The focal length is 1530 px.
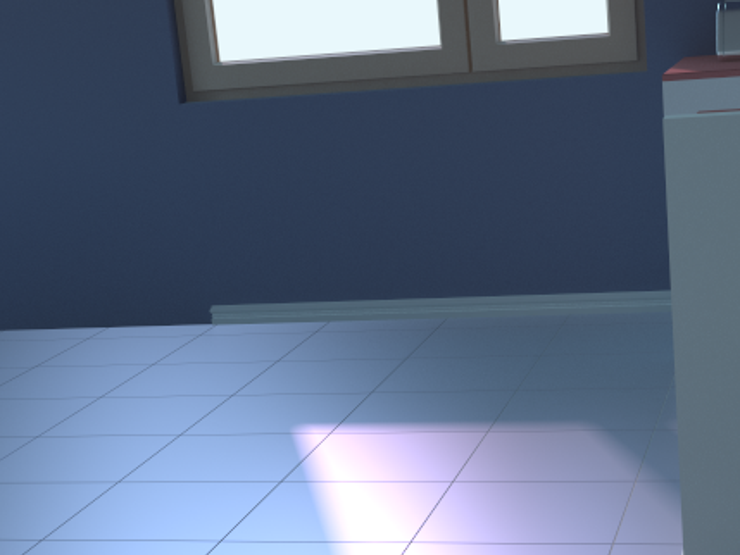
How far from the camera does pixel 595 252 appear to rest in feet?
15.2

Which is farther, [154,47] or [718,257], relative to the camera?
[154,47]

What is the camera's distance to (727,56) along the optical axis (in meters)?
4.08

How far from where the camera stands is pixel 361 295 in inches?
192

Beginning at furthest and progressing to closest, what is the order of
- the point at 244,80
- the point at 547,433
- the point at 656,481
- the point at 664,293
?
the point at 244,80, the point at 664,293, the point at 547,433, the point at 656,481

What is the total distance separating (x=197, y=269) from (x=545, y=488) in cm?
215

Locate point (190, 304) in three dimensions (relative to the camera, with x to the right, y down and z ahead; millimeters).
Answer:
(-584, 90, 5040)

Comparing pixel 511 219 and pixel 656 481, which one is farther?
pixel 511 219

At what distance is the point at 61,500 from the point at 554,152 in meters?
1.95

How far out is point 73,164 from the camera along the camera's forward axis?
5.05m

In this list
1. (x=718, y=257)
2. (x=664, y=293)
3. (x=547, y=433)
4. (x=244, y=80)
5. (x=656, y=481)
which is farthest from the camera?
(x=244, y=80)

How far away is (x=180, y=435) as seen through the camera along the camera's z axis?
149 inches

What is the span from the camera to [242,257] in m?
4.96

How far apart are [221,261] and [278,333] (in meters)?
0.34

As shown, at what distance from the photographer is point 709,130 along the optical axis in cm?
229

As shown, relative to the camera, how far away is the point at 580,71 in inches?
181

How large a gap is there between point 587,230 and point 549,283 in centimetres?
20

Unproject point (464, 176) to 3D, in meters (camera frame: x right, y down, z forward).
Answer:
(0.29, -0.31, 4.69)

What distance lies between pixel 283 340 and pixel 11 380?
2.66ft

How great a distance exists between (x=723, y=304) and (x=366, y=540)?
0.93 m

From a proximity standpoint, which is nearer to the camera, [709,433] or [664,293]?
[709,433]

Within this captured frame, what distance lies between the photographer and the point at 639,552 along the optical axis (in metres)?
2.72

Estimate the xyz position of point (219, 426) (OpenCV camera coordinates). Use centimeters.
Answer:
(-37, 37, 382)
